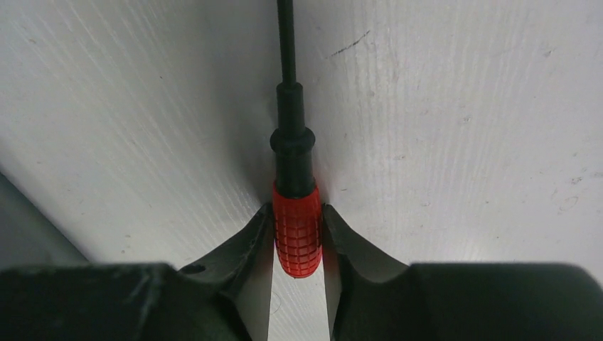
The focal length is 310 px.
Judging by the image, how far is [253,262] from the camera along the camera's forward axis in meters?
0.081

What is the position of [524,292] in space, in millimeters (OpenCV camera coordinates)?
(23, 12, 32)

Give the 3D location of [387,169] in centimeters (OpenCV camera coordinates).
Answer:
(3.8, -0.2, 13.6)

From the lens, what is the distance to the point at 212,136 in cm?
12.1

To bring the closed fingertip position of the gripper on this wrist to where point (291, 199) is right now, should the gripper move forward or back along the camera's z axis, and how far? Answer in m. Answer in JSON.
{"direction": "back", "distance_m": 0.024}

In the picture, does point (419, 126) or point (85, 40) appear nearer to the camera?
point (85, 40)

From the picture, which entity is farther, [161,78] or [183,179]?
[183,179]

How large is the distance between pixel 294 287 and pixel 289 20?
0.170m

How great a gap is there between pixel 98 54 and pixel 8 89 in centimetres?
3.7

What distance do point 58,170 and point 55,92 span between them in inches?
1.58

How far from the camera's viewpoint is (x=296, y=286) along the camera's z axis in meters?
0.207

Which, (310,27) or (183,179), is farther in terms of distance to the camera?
(183,179)

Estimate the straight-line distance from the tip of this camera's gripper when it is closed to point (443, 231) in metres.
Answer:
0.083

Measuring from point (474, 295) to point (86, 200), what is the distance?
0.535ft

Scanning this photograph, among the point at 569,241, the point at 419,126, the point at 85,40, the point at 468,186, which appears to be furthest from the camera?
the point at 569,241

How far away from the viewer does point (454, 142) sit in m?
0.127

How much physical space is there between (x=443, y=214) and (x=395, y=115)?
0.233 feet

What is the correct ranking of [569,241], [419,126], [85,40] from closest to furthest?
[85,40] < [419,126] < [569,241]

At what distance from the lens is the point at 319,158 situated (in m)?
0.131

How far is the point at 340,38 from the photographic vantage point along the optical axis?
0.319 feet

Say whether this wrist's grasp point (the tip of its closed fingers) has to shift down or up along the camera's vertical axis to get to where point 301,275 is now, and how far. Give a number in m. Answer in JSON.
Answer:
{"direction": "down", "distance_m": 0.034}

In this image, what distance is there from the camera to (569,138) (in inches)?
5.04

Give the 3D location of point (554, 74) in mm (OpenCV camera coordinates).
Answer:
(90, -35, 108)

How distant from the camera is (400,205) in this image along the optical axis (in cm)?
15.3

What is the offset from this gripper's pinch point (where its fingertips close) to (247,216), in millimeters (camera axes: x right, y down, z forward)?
(-26, 4, 6)

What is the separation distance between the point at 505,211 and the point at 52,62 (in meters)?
0.206

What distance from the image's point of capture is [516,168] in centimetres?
13.9
